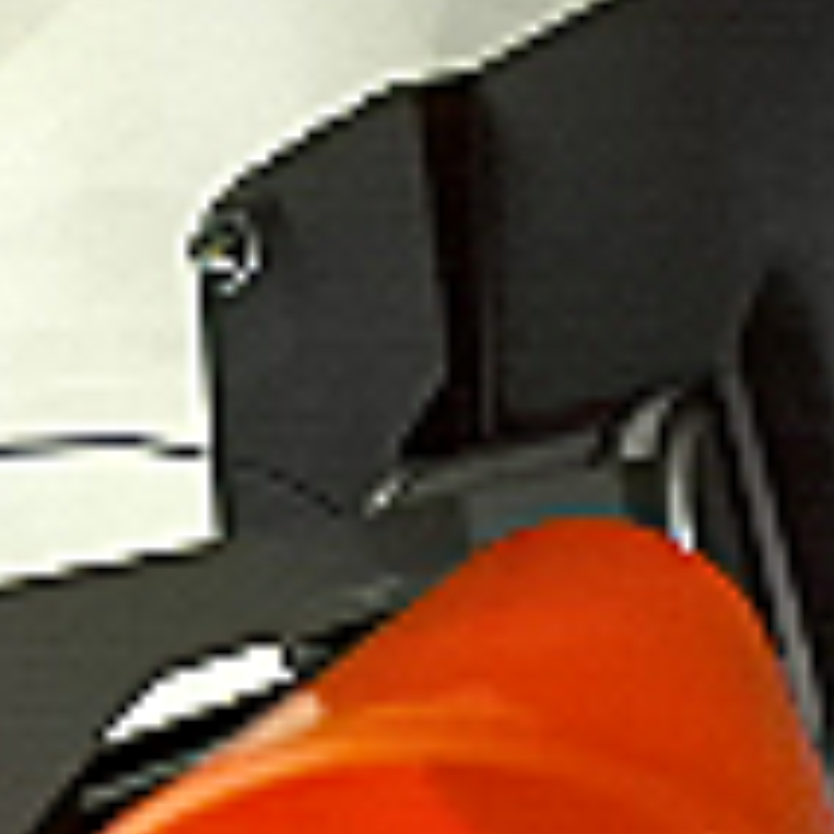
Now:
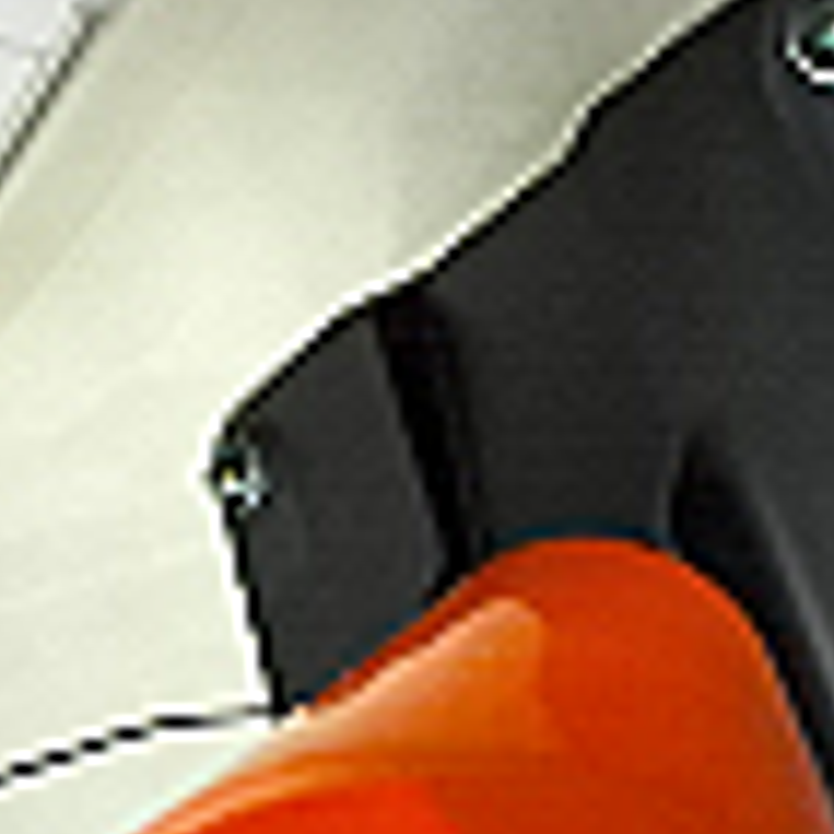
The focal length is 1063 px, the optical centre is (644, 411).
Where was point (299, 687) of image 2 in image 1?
[254, 488]
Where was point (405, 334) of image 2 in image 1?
[449, 127]
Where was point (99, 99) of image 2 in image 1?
out of view
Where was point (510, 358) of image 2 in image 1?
[565, 171]
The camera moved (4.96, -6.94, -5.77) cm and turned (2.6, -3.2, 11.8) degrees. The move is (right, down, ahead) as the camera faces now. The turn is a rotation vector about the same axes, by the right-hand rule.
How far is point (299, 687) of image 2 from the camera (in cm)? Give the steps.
Same point in image 1: (254, 488)
Lens distortion: small
Without the rotation = (254, 488) rotated by (-2.6, 3.2, -11.8) degrees = (346, 606)
Parallax in y = 606 - 687 = -81 px
Pixels from centre = 606 - 411 = 195 px
Depth = (focal length * move down - pixels from centre * move ahead) / parallax = (1063 * (-6.94) - 195 * (-5.77)) / (-81) = (-7377.22 - (-1125.15)) / (-81) = -6252.07 / (-81) = 77.2 cm
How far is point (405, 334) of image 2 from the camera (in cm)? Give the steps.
Same point in image 1: (449, 127)
Lens distortion: small
Without the rotation = (449, 127) rotated by (-2.6, 3.2, -11.8) degrees = (463, 219)
Parallax in y = 219 - 334 = -115 px
Pixels from centre = 219 - 411 = -192 px
Depth = (focal length * move down - pixels from centre * move ahead) / parallax = (1063 * (-6.94) - (-192) * (-5.77)) / (-115) = (-7377.22 - 1107.84) / (-115) = -8485.06 / (-115) = 73.8 cm
